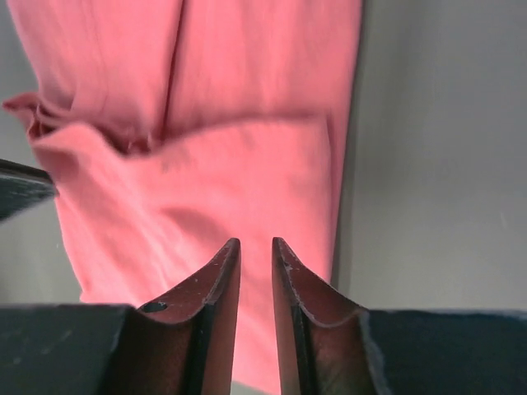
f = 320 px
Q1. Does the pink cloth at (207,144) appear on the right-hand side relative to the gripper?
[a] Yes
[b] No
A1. b

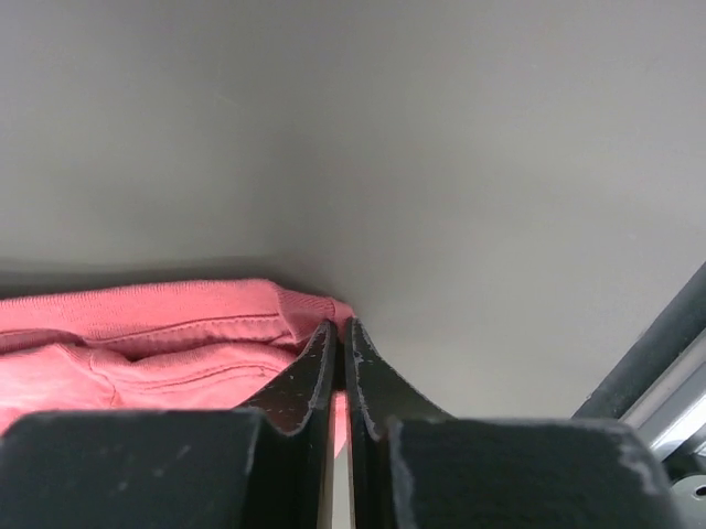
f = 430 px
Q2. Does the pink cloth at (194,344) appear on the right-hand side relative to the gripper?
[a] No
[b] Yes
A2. a

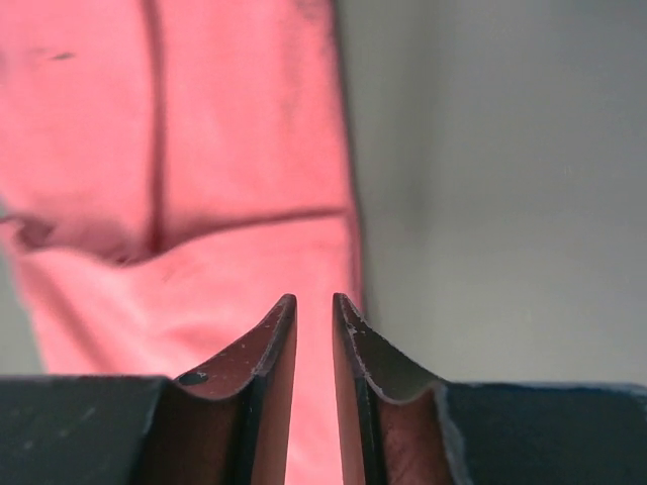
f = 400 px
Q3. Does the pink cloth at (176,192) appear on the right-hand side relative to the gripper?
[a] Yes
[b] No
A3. b

